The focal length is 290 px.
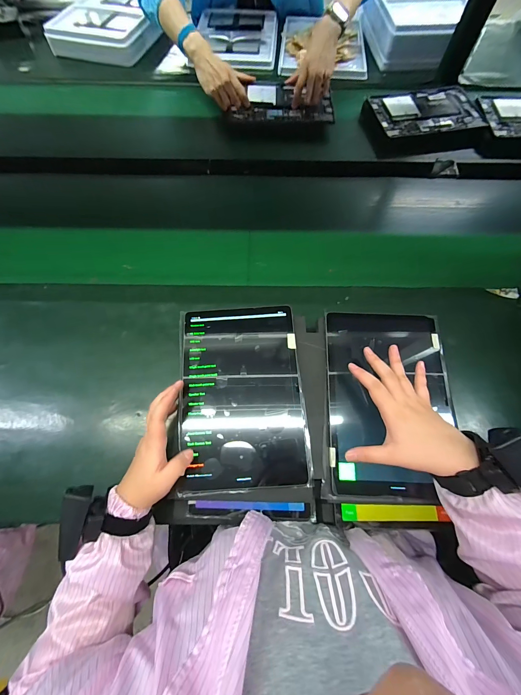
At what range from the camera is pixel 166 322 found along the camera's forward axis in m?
0.515

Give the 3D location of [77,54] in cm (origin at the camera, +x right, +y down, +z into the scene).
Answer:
(-52.6, -84.1, 82.5)

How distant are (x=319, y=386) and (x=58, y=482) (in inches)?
16.36

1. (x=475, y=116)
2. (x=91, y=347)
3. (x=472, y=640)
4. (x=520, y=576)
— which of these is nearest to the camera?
(x=472, y=640)

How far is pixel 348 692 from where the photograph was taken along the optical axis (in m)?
0.181

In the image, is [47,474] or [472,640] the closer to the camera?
[472,640]

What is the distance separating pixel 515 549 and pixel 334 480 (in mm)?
179

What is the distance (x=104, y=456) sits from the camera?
0.431 m

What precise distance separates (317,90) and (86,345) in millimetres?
765

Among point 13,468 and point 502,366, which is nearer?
point 13,468

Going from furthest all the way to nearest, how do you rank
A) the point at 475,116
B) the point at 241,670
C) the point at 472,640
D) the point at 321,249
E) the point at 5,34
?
the point at 5,34 > the point at 475,116 > the point at 321,249 > the point at 472,640 > the point at 241,670

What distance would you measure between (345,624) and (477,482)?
0.189 meters

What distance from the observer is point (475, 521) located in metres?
0.316

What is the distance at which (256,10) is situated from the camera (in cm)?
91.3

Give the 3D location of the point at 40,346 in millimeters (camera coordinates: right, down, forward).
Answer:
(-386, -1, 504)

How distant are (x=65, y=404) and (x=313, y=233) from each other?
548 millimetres

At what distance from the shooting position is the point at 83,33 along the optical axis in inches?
31.59

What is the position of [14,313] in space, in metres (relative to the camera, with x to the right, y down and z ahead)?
(-0.446, -0.062, 0.520)

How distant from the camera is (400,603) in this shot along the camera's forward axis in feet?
0.756

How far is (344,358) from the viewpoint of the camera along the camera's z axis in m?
0.421

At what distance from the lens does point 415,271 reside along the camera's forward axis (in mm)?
649

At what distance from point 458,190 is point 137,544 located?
898mm

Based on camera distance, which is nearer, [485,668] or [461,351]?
[485,668]
